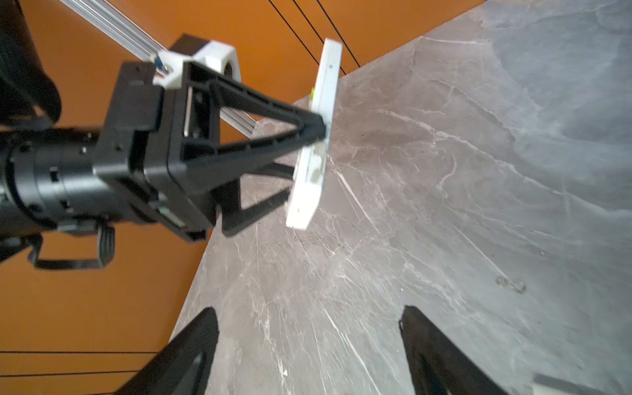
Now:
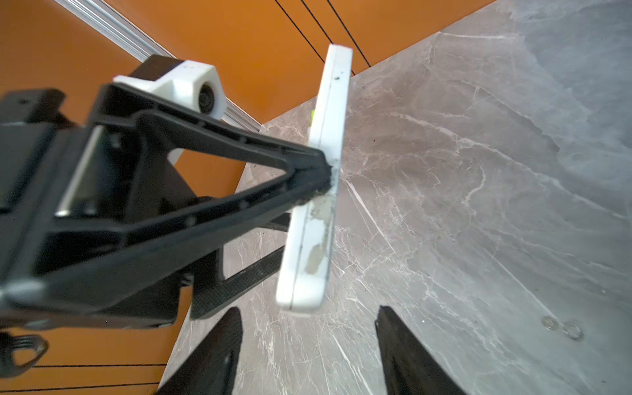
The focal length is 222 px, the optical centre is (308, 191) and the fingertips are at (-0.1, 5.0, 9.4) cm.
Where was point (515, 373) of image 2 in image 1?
[474, 324]
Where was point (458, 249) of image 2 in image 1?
[432, 226]
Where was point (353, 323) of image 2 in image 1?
[341, 296]
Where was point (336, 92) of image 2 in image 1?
[330, 77]
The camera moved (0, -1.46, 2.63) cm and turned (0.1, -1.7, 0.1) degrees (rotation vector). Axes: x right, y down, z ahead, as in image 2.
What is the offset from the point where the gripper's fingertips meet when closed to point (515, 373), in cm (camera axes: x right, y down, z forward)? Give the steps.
In image 1: (474, 324)
Lens distortion: small
Corrected for the turn = (474, 324) rotated by (-0.1, 1.7, -0.1) degrees = (485, 327)
Shift in y = 327 - 373 = -46 px
Pixels from centre = 327 - 191 = 136 px
Depth = (focal length * move down - pixels from centre * move ahead) / shift = (222 * (-1.46) - 136 * 2.63) / (-46) = (-324.12 - 357.68) / (-46) = -681.8 / (-46) = 14.8 cm
Right of the camera ~ 13.8 cm
Down from the camera ~ 11.4 cm
From the fingertips = (right, down, depth) - fingertips = (13.8, 11.4, 14.8) - (-0.1, 5.0, 9.4) = (13.9, 6.4, 5.4) cm
Between the fingers? no
